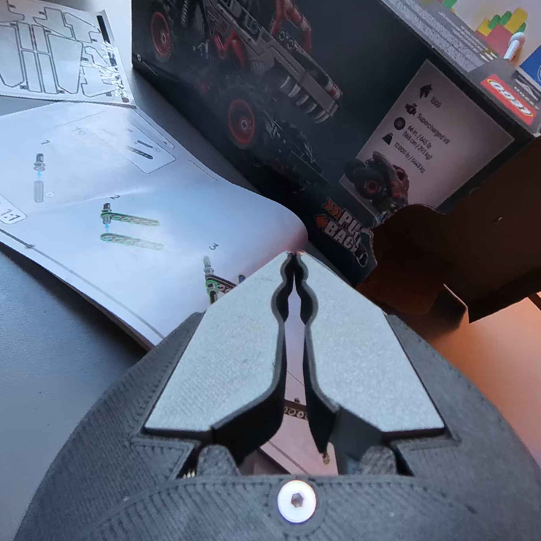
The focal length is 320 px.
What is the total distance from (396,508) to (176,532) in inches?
1.31

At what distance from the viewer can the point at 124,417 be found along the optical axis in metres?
0.067

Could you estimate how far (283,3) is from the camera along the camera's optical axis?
0.569ft

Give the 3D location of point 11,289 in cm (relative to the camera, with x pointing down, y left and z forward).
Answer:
(1.0, 12.4, 16.4)

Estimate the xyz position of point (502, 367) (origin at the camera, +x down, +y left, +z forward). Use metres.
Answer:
(0.085, -0.203, 0.252)

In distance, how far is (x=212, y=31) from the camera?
210 mm

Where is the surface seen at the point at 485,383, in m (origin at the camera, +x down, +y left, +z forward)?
(0.092, -0.175, 0.236)

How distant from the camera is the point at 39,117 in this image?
22.3 cm

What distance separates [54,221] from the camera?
0.180m

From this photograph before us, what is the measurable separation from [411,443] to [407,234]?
22.9 cm

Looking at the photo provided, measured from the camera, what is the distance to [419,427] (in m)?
0.061

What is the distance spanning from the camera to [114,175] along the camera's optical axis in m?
0.215

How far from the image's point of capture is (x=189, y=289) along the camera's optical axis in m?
0.163

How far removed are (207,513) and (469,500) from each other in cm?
4.3

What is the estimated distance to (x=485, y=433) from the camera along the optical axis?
0.193 ft
